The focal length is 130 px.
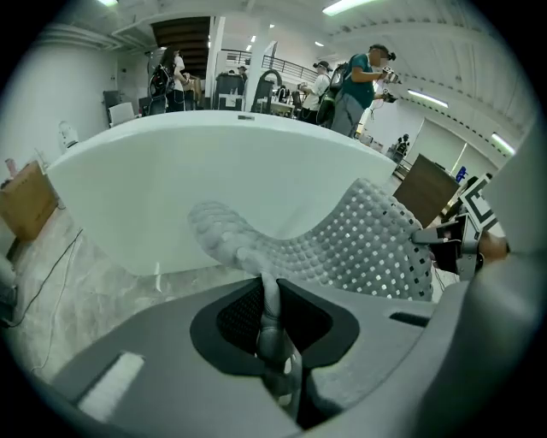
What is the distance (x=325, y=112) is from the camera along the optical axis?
1.22 metres
